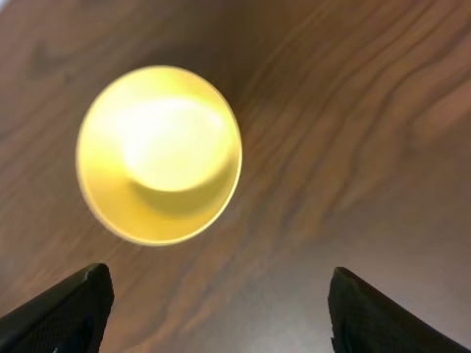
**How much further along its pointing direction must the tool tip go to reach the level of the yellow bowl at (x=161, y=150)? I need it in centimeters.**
16.8 centimeters

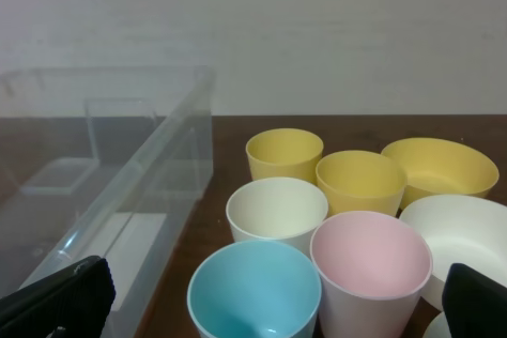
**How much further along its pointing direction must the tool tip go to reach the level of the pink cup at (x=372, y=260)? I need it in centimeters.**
13.5 centimeters

